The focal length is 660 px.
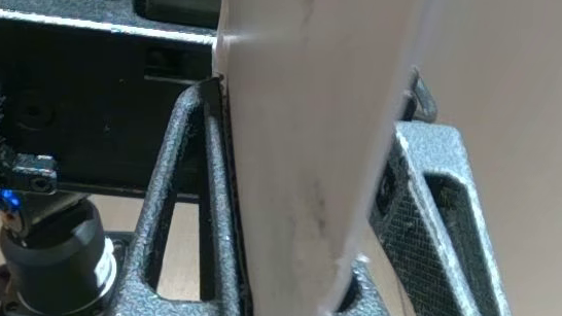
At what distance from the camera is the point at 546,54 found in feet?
2.327

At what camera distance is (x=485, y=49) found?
2.844 ft

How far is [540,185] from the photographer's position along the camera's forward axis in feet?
2.396

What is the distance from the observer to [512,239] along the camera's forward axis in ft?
2.636

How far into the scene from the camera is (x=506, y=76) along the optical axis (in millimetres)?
808
